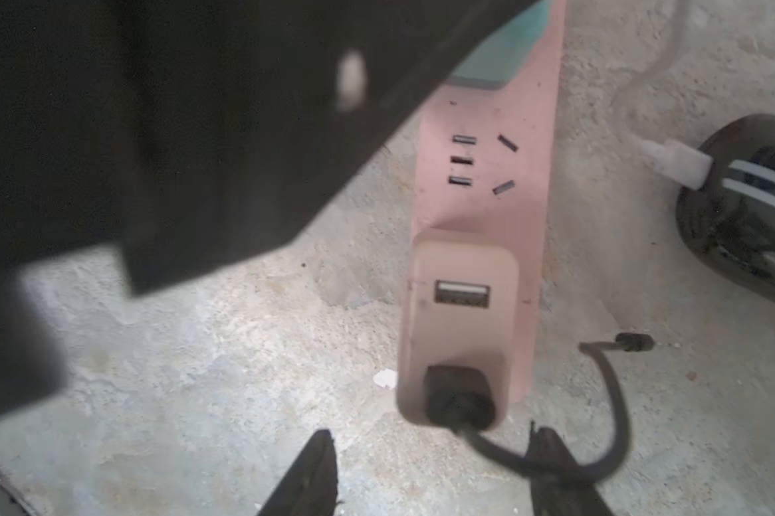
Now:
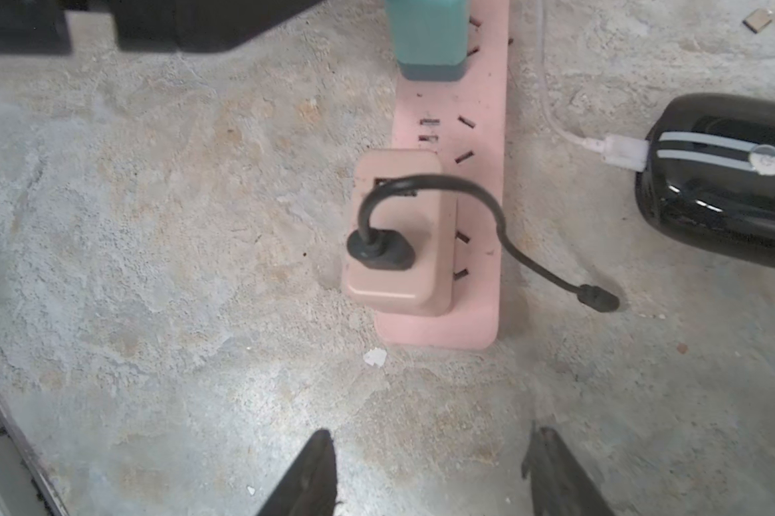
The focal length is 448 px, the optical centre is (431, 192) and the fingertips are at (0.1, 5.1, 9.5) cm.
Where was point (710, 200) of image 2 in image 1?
[763, 246]
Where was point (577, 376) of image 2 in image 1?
[590, 401]
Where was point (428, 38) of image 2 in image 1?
[479, 57]
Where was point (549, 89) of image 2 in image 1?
[589, 85]
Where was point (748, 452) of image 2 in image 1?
[733, 467]
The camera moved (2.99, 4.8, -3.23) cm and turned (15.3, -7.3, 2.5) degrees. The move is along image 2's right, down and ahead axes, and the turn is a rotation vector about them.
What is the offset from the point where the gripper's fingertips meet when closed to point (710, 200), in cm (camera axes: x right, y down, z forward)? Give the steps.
Same point in image 1: (763, 246)
Lens distortion: small
Corrected for the turn = (763, 246) rotated by (-15.3, 7.3, -2.5) degrees = (897, 370)
Disparity in x = 897 - 710 = 187 px
Pixels from centre = 897 - 431 = 466 px
Depth = (focal length * move right - pixels from centre * move ahead) / disparity = (448 * 2.99 - 466 * (-3.23)) / 187 = (1339.52 - (-1505.18)) / 187 = 2844.7 / 187 = 15.2 cm
Right of the camera = (x - centre x) * depth / focal length = (710 - 431) * 15.2 / 448 = 9.5 cm
Down from the camera = (y - centre y) * depth / focal length = (200 - 192) * 15.2 / 448 = 0.3 cm
From the fingertips = (right, down, depth) - fingertips = (9.5, 0.3, 15.2) - (0.1, 5.1, 9.5) = (9.4, -4.8, 5.7) cm
If I closed now, would that point be between the fingertips? no
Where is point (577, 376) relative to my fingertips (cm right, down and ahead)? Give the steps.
Same point in image 1: (590, 401)
Lens distortion: small
Corrected for the turn = (590, 401) rotated by (-15.3, 7.3, -2.5) degrees = (712, 582)
Disparity in y = 582 - 376 = 206 px
Pixels from centre = 582 - 192 = 390 px
Depth = (focal length * move down - pixels from centre * move ahead) / disparity = (448 * 4.8 - 390 * (-3.23)) / 206 = (2150.4 - (-1259.7)) / 206 = 3410.1 / 206 = 16.6 cm
Right of the camera: about 5.4 cm
Down from the camera: about 6.4 cm
From the fingertips = (right, down, depth) - fingertips = (5.4, 6.4, 16.6) - (0.1, 5.1, 9.5) = (5.3, 1.3, 7.1) cm
If I closed now, would that point be between the fingertips? no
